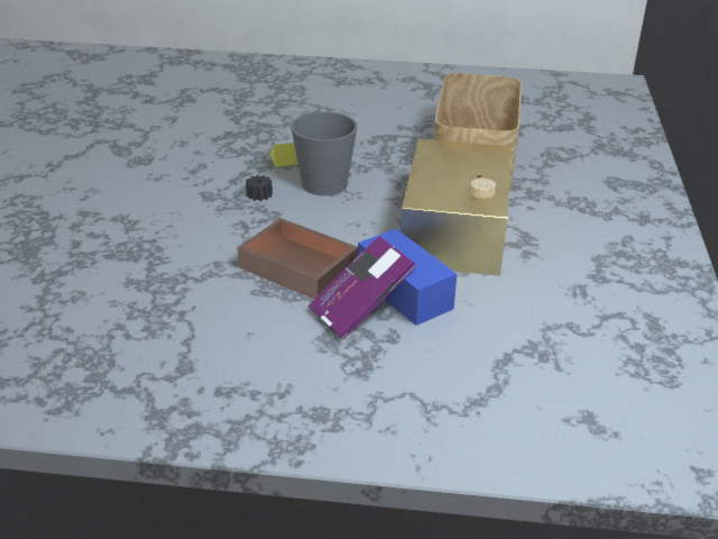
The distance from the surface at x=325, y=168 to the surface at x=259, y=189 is 89 mm.
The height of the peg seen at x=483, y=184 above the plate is 11 mm.
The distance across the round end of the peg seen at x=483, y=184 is 28 mm.
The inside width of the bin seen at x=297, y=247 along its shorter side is 68 mm.
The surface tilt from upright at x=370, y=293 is 59 degrees.
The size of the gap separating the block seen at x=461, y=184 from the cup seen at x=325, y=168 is 79 mm.
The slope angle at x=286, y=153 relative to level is 90 degrees.
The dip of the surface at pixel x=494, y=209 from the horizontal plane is 0 degrees.
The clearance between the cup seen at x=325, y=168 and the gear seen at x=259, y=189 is 39 mm.
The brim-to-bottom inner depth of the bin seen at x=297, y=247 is 21 mm.
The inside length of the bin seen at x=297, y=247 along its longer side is 100 mm.
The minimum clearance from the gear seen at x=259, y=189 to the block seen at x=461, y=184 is 183 mm.
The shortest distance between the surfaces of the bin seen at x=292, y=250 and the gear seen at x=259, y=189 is 91 mm.
